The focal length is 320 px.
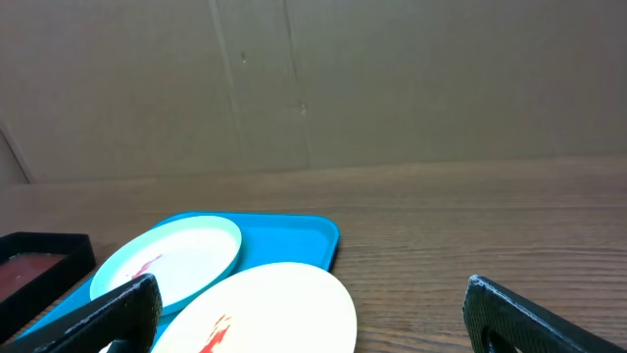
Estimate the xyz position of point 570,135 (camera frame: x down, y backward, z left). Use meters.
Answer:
(-0.065, -0.519, -0.429)

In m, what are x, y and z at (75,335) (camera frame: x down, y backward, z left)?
(0.032, -0.062, 0.047)

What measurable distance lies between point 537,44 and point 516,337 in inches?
21.95

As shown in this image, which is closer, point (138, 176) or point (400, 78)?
point (400, 78)

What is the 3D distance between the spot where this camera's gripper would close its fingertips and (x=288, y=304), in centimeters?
24.1

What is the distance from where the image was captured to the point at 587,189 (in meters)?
0.433

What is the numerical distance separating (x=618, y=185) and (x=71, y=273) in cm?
74.1

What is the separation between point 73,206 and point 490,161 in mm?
837

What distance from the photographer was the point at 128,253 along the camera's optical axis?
1.439 feet

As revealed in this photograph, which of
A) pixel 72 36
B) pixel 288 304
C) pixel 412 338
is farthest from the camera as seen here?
pixel 72 36

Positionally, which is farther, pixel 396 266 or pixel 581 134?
pixel 581 134

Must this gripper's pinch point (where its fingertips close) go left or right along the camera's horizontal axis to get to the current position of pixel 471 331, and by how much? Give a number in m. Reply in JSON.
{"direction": "right", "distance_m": 0.047}

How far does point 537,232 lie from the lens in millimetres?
370

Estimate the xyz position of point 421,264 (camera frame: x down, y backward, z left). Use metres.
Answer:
(0.100, -0.356, -0.125)

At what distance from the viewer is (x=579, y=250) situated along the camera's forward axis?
1.104 feet

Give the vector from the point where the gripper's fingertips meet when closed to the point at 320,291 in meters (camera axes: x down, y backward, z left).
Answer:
(0.079, -0.215, -0.010)

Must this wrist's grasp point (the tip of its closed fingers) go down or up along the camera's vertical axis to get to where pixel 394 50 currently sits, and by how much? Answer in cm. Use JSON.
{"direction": "up", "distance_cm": 24.4}

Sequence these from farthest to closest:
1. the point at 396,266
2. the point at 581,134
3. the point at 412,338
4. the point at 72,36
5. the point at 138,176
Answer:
the point at 138,176 → the point at 72,36 → the point at 581,134 → the point at 396,266 → the point at 412,338

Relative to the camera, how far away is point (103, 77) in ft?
2.267

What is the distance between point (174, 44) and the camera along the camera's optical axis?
0.622 m

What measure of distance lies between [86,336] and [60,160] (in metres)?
0.979

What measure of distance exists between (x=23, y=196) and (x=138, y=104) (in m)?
0.408

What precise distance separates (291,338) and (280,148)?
16.83 inches

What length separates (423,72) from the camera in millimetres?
535

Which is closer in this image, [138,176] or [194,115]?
[194,115]

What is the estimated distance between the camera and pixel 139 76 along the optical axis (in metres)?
0.669

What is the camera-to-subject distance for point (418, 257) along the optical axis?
0.367m
